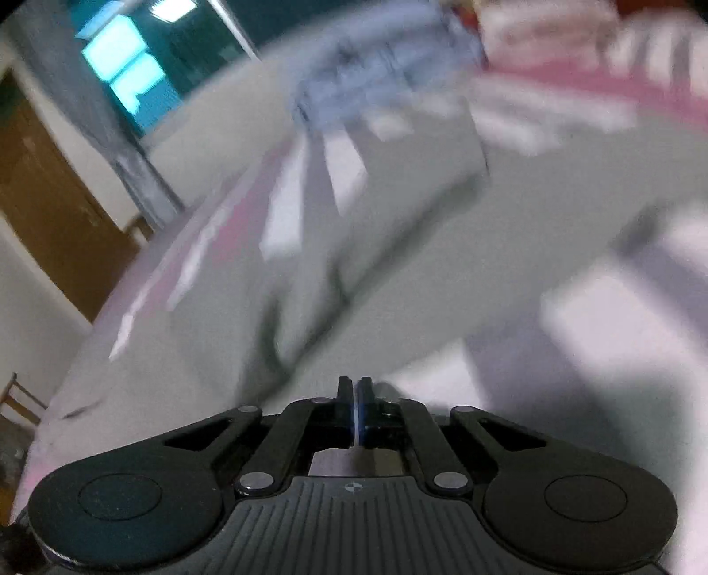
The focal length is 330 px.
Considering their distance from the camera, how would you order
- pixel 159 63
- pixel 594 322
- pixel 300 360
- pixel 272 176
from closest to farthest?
pixel 594 322 < pixel 300 360 < pixel 272 176 < pixel 159 63

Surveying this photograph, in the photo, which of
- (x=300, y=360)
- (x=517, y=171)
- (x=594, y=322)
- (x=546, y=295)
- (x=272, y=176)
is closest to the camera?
(x=594, y=322)

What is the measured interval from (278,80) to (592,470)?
1.795 metres

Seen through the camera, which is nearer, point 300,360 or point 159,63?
point 300,360

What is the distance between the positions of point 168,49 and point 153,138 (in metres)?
0.526

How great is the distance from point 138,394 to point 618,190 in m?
0.556

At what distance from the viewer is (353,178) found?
0.458 meters

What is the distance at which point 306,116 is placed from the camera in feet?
2.400

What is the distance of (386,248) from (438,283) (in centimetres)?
7.7

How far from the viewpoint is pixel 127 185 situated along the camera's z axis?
1391mm

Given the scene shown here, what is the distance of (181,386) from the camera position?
1.001ft

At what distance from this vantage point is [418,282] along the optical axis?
0.800 ft

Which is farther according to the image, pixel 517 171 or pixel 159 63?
pixel 159 63

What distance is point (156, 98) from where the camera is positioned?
1293 mm

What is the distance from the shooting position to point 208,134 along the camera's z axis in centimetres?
144.3

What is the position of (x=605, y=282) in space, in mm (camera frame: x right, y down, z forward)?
(155, -14, 160)

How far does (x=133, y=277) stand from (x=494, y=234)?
102.3 cm

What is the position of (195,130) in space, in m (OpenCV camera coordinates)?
(-0.825, -0.917, 1.417)

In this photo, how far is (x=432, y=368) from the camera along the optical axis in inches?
7.36

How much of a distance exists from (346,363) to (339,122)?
71.3 cm

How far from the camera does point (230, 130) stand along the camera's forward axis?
145.4 cm

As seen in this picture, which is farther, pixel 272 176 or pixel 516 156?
pixel 272 176

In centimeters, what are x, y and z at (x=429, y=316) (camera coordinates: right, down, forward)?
(5.1, 0.7, 21.6)
